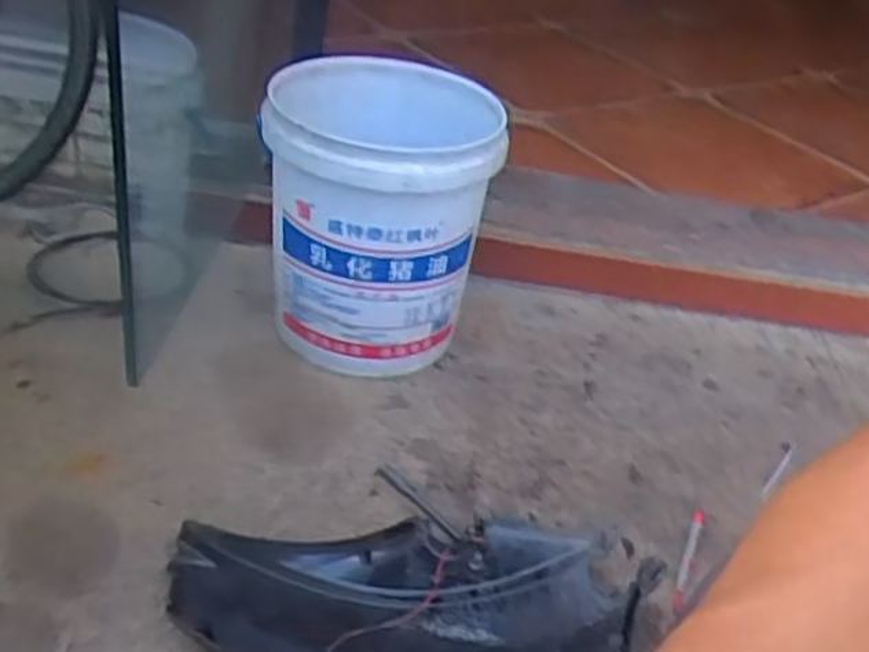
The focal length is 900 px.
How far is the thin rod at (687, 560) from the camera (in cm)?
101.2
